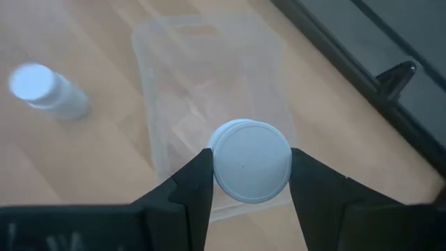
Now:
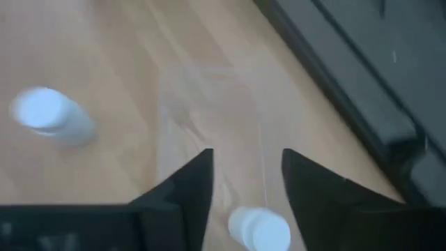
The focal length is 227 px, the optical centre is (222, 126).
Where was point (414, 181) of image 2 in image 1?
[403, 107]
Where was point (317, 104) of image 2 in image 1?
[299, 48]
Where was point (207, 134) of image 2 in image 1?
[194, 92]
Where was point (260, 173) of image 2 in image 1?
[250, 120]
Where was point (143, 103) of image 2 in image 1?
[128, 72]
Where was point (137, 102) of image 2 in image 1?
[123, 72]
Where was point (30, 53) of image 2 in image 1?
[14, 42]
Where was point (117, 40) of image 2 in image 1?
[93, 16]
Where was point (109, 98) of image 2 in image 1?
[96, 73]
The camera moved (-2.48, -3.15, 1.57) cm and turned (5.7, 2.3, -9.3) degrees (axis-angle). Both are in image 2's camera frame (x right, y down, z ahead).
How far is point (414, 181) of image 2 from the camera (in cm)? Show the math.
In image 1: (403, 107)
Lens distortion: small
Corrected for the turn = (403, 107) rotated by (-5.7, -2.3, 9.3) degrees = (388, 158)
Shift in x = 388 − 414 = -26 px
Pixels from centre = 388 − 222 = 166 px
Depth = (focal length × move right − pixels from centre × move ahead) / shift = (227 × (-2.48) − 166 × 1.57) / (-26) = (-562.96 − 260.62) / (-26) = -823.58 / (-26) = 31.7 cm
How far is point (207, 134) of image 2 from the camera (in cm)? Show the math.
In image 1: (194, 92)
Lens distortion: small
Corrected for the turn = (194, 92) rotated by (-5.7, -2.3, 9.3) degrees = (189, 110)
Shift in y = 110 − 134 = -24 px
Pixels from centre = 110 − 126 = -16 px
Depth = (focal length × move down − pixels from centre × move ahead) / shift = (227 × (-3.15) − (-16) × 1.57) / (-24) = (-715.05 − (-25.12)) / (-24) = -689.93 / (-24) = 28.7 cm
